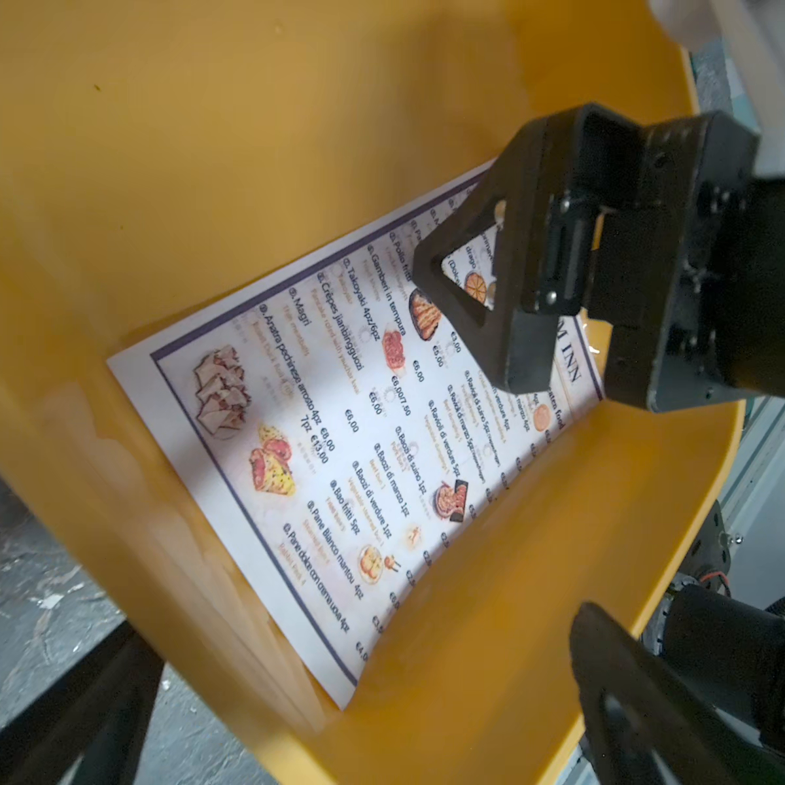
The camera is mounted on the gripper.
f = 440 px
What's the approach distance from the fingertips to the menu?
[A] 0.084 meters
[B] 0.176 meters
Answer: [A]
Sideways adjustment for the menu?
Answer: left by 0.010 meters
